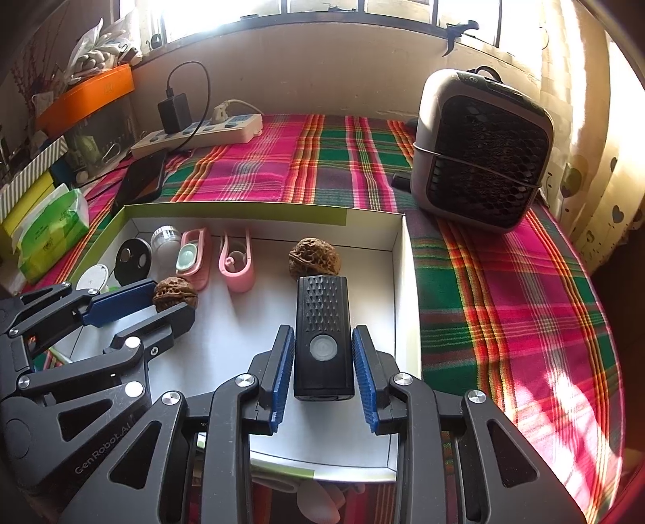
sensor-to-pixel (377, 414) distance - 6.8 centimetres
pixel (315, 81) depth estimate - 36.8 centimetres
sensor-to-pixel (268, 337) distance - 13.6 centimetres
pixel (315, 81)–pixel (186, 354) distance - 47.7 centimetres
